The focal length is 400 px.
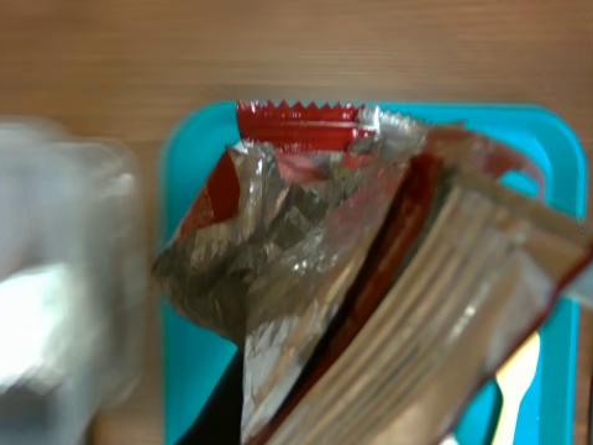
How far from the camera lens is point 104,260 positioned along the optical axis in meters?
0.281

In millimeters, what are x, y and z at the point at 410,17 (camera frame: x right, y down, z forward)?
(86, -155, 311)

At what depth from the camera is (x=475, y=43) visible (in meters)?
0.318

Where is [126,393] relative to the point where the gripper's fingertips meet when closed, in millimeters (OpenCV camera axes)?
(-120, 96, 198)

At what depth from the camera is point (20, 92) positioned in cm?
27.7

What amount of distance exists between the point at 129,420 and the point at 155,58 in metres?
0.274

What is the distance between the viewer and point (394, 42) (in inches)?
12.20

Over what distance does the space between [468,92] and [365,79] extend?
81 millimetres

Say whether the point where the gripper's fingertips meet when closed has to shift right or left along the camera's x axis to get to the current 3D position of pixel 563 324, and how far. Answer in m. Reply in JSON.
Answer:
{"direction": "right", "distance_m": 0.211}

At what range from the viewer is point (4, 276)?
0.904ft

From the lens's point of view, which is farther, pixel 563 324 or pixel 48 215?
pixel 563 324

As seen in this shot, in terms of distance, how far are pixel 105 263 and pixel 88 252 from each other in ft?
0.052

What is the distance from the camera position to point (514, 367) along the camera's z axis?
0.315 metres

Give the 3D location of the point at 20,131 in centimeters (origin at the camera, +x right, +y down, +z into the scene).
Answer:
(-20.3, -6.7, 27.6)

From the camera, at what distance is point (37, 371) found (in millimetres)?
251

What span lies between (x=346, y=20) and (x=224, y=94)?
0.108 meters

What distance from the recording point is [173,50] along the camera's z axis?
0.289m

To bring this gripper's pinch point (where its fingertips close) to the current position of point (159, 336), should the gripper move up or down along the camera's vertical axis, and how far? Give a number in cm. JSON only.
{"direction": "down", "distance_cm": 5.2}

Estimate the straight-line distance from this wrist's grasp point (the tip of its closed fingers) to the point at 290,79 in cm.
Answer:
25.0

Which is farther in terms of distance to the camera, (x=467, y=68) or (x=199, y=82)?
(x=467, y=68)

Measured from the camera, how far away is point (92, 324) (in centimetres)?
25.5

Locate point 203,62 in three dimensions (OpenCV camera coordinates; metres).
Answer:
(-0.069, -0.119, 0.292)

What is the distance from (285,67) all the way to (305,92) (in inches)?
0.92

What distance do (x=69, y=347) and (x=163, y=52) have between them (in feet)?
0.713
